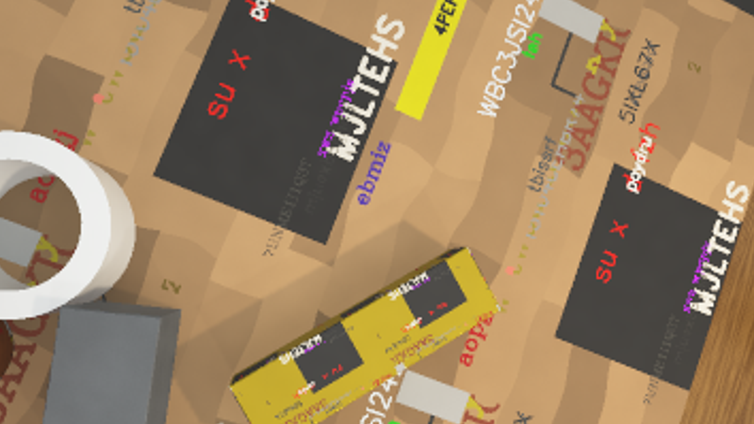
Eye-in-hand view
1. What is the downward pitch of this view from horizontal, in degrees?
76
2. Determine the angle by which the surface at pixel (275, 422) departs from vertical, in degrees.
90
